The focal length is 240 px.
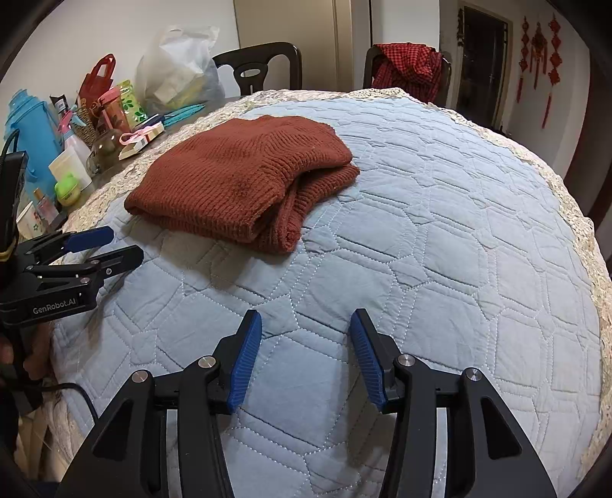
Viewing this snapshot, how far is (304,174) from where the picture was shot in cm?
17.2

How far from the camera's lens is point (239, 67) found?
2.099 ft

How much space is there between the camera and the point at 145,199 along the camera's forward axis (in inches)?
6.39

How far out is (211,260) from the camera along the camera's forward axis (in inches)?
6.06

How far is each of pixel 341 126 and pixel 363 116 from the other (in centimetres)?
6.6

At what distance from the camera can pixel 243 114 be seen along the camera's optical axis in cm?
38.4

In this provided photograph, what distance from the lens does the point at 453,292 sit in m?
0.125

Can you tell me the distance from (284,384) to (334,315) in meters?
0.045

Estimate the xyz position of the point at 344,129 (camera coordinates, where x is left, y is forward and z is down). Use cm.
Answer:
(-5.6, 28.9, -17.7)

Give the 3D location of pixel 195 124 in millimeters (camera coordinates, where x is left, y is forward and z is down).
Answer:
(236, 414, -290)

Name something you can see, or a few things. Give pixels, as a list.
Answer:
- checked cloth [409, 65]

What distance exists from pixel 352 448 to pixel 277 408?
40mm

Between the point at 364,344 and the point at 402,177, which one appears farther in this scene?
the point at 402,177

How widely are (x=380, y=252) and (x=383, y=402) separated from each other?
0.335 ft

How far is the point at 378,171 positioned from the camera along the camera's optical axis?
0.212 m

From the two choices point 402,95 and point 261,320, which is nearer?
point 261,320

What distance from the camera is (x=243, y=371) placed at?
84 mm

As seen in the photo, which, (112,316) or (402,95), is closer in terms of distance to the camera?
(112,316)
